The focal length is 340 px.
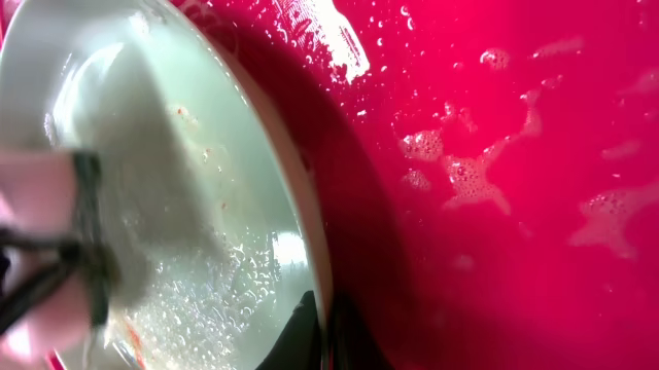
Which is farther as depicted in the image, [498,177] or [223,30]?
[223,30]

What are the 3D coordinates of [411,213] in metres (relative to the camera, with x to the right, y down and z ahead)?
(0.020, 0.007, 0.081)

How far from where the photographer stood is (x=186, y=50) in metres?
0.098

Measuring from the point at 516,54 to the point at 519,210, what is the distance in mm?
31

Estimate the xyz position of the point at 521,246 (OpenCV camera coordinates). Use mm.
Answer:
(41, 13, 70)

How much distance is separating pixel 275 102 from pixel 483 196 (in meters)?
0.059

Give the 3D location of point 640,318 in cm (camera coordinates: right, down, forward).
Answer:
(5.9, 2.5, 6.2)

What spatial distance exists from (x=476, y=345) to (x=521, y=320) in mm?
13

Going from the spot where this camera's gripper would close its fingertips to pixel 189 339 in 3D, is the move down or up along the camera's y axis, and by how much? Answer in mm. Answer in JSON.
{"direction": "down", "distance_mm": 24}

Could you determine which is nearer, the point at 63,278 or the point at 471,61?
the point at 471,61

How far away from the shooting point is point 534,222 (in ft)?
0.223

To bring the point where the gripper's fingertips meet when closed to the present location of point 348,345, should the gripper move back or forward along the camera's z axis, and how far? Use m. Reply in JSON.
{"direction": "back", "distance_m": 0.032}

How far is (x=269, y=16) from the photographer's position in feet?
0.295

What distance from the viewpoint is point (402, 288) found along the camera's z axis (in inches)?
3.37

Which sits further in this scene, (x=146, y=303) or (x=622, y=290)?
(x=146, y=303)

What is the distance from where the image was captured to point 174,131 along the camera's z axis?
10.8 centimetres

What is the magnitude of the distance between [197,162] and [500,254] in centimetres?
8.9

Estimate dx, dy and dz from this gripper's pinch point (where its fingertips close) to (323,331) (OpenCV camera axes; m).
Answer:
(0.000, 0.000, -0.016)

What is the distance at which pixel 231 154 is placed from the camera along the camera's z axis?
0.099 metres

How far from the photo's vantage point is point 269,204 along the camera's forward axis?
9.6 centimetres

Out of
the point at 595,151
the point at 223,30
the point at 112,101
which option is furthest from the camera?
the point at 112,101

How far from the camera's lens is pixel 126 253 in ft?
0.437

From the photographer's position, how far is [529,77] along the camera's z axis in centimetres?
6.4

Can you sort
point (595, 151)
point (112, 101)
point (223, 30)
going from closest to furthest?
point (595, 151) < point (223, 30) < point (112, 101)

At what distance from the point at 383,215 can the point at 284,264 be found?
0.109ft

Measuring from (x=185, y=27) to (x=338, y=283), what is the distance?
0.086 m

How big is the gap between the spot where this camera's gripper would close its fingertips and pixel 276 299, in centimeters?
1.7
